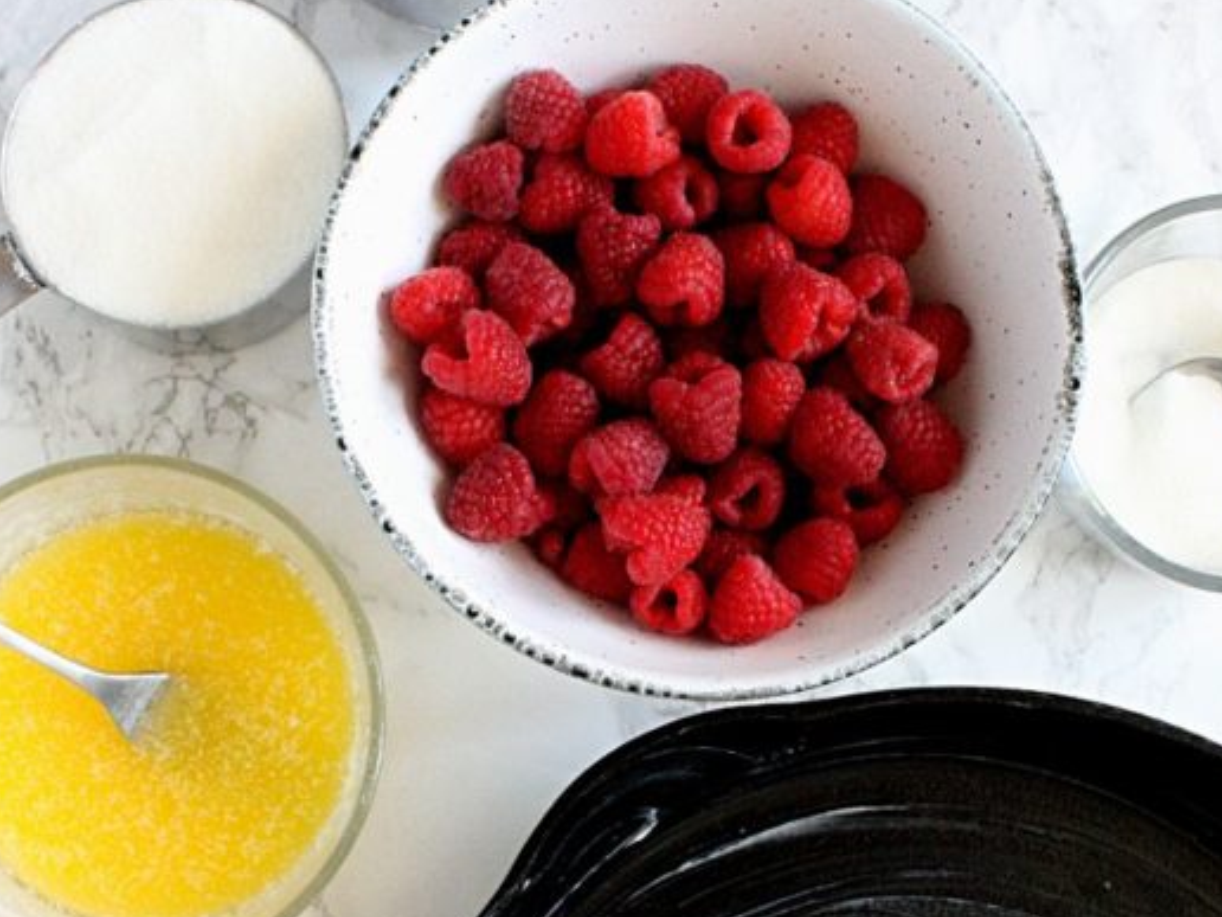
> Check whether the width of the pile of raspberry is under 9.8 centimeters. (Y/N)
N.
